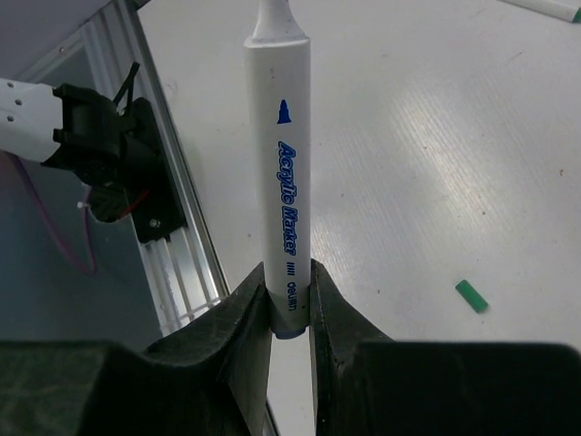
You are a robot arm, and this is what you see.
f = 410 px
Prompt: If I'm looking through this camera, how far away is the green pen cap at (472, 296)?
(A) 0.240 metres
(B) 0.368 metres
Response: B

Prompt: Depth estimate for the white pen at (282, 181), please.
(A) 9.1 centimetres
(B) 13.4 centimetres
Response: A

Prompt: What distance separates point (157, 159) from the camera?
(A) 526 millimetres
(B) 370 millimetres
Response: A

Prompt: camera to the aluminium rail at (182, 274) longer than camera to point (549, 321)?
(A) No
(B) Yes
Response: B

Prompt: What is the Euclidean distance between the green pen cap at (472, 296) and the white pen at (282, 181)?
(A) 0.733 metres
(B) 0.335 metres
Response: B

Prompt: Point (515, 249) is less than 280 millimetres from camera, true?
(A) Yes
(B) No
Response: B

